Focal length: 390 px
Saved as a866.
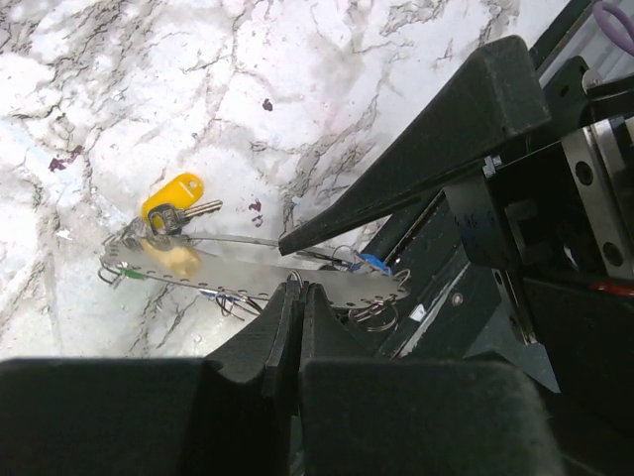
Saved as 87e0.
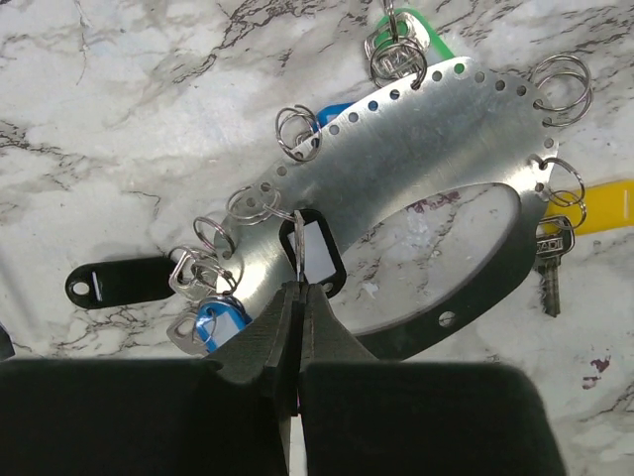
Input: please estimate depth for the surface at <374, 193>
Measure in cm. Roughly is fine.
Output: 17
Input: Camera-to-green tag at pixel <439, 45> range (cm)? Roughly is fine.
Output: 16
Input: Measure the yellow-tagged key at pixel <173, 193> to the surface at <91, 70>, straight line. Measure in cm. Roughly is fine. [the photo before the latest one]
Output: 10
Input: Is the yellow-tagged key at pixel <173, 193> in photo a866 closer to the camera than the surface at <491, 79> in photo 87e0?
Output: No
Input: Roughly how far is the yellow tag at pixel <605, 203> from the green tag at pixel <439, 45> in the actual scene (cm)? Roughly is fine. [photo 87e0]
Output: 11
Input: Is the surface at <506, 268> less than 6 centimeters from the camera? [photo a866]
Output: No
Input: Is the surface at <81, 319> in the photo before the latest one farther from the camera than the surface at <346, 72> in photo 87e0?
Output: Yes
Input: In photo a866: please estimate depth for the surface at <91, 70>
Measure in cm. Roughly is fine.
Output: 26
